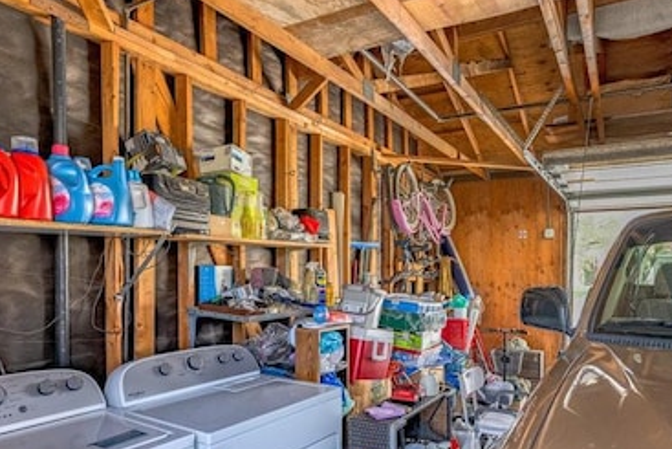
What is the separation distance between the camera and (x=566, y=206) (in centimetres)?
568

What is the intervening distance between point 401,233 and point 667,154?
8.14 ft

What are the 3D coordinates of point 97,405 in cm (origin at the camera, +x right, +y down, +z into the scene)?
(-91, 71, 186)

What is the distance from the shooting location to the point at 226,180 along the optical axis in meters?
2.62

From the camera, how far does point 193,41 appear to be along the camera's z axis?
2865 millimetres

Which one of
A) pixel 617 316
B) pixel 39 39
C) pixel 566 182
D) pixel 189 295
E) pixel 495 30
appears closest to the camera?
pixel 617 316

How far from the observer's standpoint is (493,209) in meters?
6.95

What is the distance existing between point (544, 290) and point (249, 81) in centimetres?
215

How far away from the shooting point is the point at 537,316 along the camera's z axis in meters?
1.89

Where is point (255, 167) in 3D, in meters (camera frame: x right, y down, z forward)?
(-0.50, -0.34, 3.22)

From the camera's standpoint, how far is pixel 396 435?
2.55m

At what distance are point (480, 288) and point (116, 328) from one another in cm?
562

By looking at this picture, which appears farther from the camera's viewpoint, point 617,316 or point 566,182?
point 566,182

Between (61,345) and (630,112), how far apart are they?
5197 millimetres

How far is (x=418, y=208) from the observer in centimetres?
521

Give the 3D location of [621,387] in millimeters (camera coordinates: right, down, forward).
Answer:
(741, 423, 1132)

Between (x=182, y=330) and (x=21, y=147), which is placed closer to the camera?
(x=21, y=147)

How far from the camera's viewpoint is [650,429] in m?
0.89

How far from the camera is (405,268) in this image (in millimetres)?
5307

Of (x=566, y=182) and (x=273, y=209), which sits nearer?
(x=273, y=209)

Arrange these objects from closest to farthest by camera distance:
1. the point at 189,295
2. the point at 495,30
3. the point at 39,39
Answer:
1. the point at 39,39
2. the point at 189,295
3. the point at 495,30

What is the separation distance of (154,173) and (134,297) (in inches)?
24.2

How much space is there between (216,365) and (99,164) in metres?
1.07
